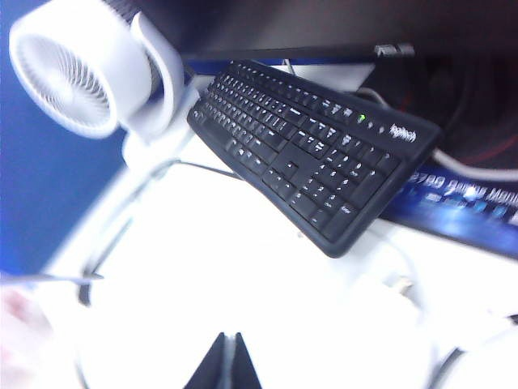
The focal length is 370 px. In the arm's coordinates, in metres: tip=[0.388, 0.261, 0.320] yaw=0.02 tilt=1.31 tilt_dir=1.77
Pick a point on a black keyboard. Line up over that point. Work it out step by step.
Black keyboard: pixel (308, 154)
Where the gripper would land: below the image
Error right in the image: about -0.060 m
Error up in the image: about 0.263 m
Image right, in the arm's axes = (cos(yaw), sin(yaw)) = (cos(0.02), sin(0.02)) = (1.000, 0.020)
Image up, in the arm's axes = (-sin(yaw), cos(yaw)) = (-0.020, 1.000)
Move = error right * image right + error up * image up = -0.060 * (1.000, 0.020) + 0.263 * (-0.020, 1.000) = (-0.065, 0.262) m
New position = tip + move = (0.388, 0.261) + (-0.065, 0.262) = (0.323, 0.523) m
Distance to move = sqrt((-0.065)^2 + 0.262^2) = 0.270 m
Lined up already (within 0.02 m)? 0.270 >= 0.02, so no
